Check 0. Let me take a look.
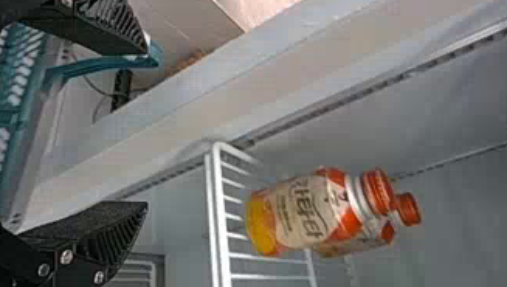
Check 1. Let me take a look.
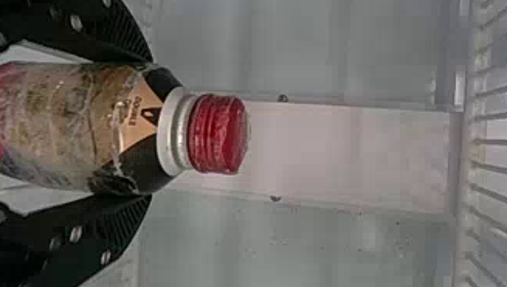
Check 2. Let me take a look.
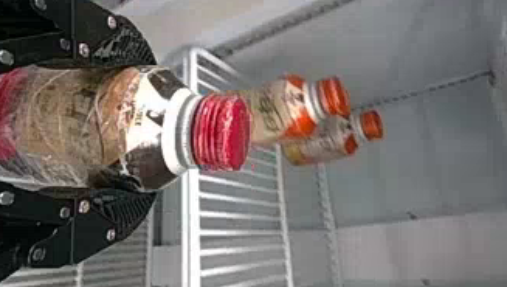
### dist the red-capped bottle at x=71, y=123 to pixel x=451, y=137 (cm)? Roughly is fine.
Best guess: 52 cm.

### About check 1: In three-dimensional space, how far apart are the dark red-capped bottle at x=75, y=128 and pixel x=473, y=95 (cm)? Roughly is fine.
Around 26 cm, point to point.

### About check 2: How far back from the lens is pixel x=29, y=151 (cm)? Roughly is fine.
17 cm from the camera.

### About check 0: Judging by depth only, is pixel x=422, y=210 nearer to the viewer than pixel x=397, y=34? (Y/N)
N.

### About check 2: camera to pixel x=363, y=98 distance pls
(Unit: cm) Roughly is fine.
It's roughly 53 cm from the lens.

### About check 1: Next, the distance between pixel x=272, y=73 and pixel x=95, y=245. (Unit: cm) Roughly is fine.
About 22 cm apart.

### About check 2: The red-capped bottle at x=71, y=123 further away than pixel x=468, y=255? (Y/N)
N.

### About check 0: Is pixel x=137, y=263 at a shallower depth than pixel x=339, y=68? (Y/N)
N.

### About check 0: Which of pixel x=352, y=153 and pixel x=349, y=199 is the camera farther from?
Pixel x=352, y=153 is the farther one.

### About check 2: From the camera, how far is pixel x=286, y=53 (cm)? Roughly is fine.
40 cm or so.

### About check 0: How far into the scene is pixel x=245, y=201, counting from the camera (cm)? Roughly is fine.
Close to 36 cm.

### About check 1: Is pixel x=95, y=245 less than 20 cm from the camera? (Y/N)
Y.

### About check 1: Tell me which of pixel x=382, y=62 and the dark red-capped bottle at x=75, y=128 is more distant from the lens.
Pixel x=382, y=62, I'd say.

